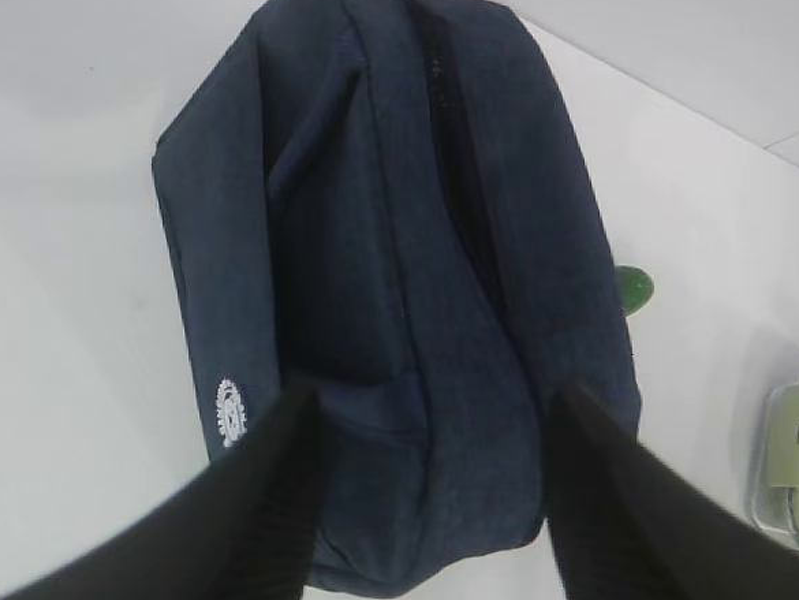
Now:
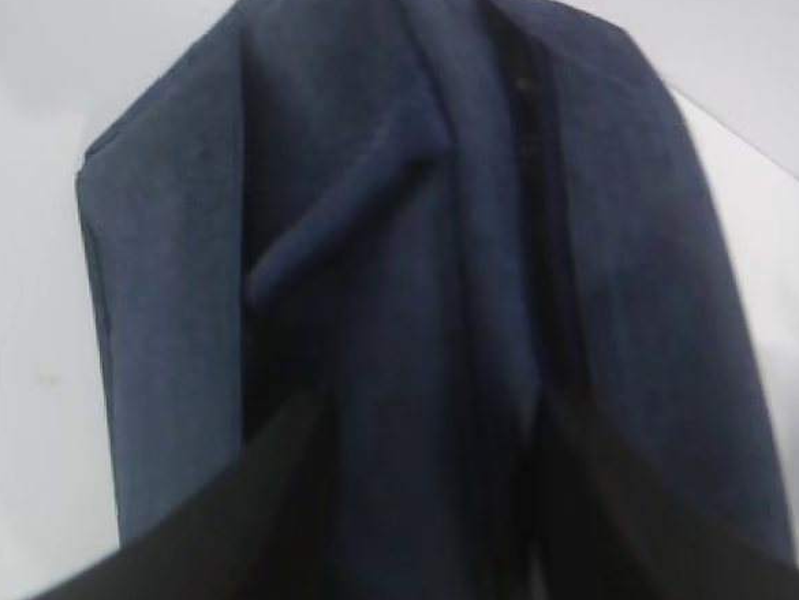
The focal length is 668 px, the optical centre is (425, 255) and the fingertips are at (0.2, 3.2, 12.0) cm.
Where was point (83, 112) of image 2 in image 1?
[151, 117]
